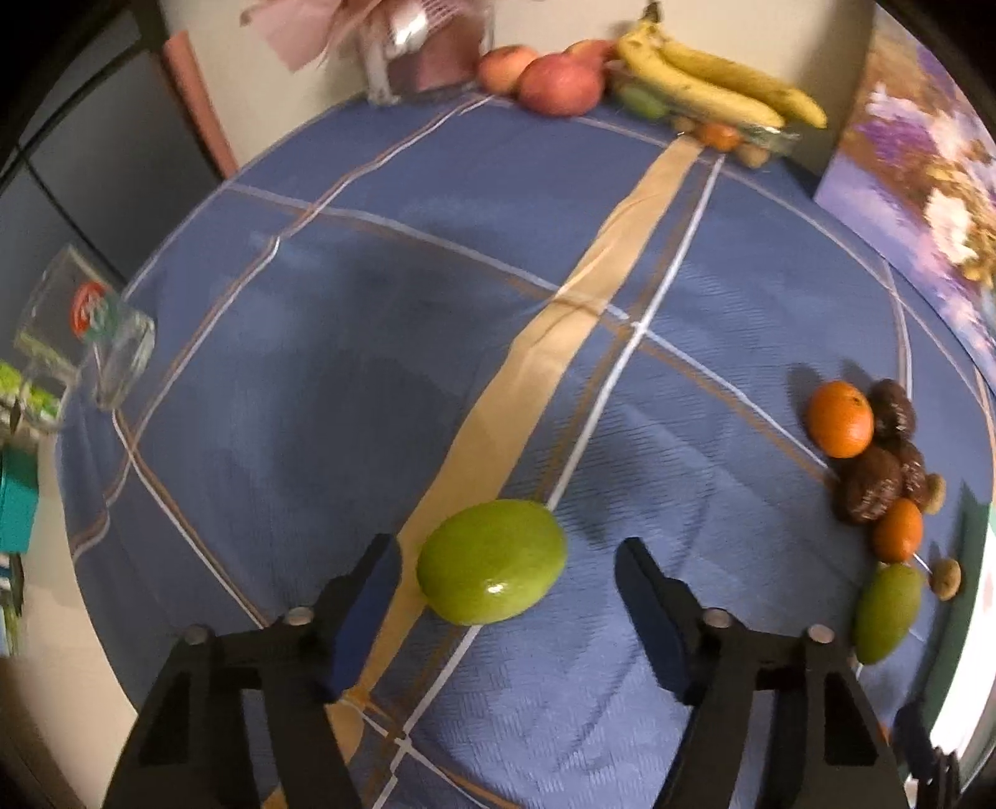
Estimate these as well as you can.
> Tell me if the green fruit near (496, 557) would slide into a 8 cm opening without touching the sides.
Yes.
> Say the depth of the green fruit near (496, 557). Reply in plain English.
The green fruit near (496, 557) sits about 10.5 cm away.
